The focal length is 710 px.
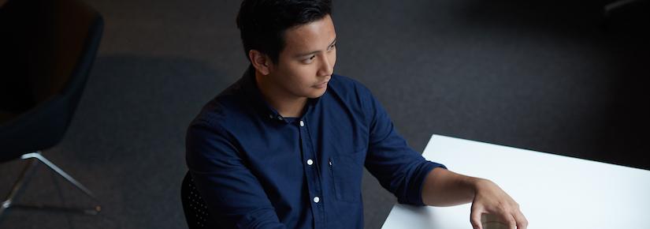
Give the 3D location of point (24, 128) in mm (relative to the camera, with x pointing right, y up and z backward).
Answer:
(-925, -42, -2186)

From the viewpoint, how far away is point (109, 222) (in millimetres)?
2662

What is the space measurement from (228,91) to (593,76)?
7.15 ft

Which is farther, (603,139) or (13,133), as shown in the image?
(603,139)

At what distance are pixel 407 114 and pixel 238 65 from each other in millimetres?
973

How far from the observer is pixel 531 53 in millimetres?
3389

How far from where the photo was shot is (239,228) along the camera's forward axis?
4.68 feet

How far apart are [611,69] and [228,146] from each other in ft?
7.61

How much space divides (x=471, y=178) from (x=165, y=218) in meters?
1.53

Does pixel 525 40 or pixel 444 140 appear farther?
pixel 525 40

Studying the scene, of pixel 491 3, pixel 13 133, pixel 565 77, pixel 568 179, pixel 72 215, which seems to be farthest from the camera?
pixel 491 3

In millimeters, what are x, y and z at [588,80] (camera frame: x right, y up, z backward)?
(1161, 151, -3137)

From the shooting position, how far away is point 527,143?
2840 millimetres

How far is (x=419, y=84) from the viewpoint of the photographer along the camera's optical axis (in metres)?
3.27

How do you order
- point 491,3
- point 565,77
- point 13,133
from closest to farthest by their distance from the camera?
point 13,133
point 565,77
point 491,3

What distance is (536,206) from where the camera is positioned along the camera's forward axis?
145 cm

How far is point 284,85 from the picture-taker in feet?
4.58

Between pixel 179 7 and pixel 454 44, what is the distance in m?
1.66

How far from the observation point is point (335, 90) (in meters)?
1.55

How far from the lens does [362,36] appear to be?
3.72m

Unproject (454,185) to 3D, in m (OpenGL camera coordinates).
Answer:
(0.26, -0.14, -1.45)

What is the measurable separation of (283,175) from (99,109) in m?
2.08

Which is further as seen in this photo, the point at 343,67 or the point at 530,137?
the point at 343,67
